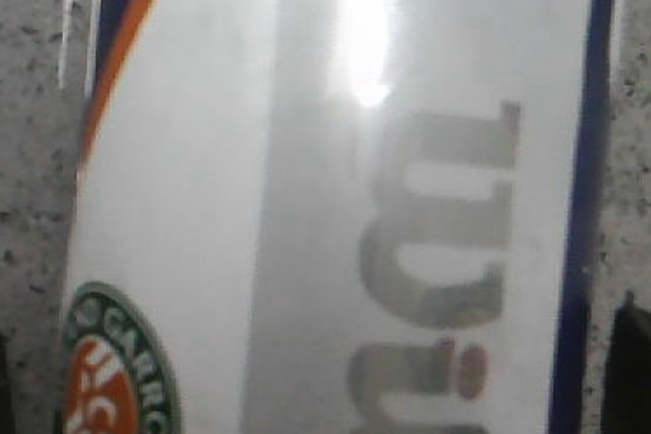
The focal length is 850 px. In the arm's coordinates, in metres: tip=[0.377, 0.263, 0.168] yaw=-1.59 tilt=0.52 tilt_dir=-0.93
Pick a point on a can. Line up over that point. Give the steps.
Can: pixel (321, 347)
Where the gripper would land: (315, 384)
Gap right in the picture ≈ -0.014 m
Gap up in the picture ≈ 0.015 m
Picture right, in the arm's axes = (cos(yaw), sin(yaw)) = (cos(-1.59), sin(-1.59)) = (-0.019, -1.000)
Picture up, in the arm's axes = (-sin(yaw), cos(yaw)) = (1.000, -0.019)
Move = gap right * picture right + gap up * picture up = -0.014 * (-0.019, -1.000) + 0.015 * (1.000, -0.019) = (0.015, 0.014) m
Goal = tip + move = (0.377, 0.263) + (0.015, 0.014) = (0.392, 0.277) m
Distance to move = sqrt(0.015^2 + 0.014^2) = 0.021 m
Lined up to begin with (within 0.02 m)? 0.021 >= 0.02, so no
